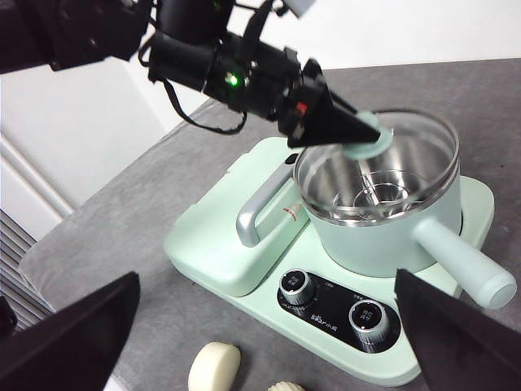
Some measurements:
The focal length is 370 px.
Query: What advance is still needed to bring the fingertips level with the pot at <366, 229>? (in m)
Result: 0.186 metres
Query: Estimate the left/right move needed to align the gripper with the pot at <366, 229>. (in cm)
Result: 8.7 centimetres to the right
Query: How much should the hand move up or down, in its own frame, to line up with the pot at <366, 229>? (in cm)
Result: 7.4 centimetres down
